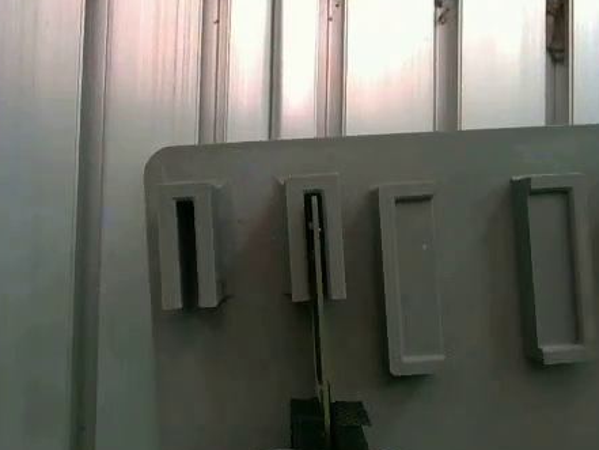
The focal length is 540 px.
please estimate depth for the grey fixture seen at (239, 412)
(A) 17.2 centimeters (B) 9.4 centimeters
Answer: A
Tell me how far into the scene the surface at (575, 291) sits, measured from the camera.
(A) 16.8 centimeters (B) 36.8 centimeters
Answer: A
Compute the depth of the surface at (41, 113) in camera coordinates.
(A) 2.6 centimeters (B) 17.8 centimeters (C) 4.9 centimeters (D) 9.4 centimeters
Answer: B
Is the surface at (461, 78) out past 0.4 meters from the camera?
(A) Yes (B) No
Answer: B
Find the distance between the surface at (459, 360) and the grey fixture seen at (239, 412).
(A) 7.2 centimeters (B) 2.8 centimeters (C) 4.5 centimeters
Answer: A
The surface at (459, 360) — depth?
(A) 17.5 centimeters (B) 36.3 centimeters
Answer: A
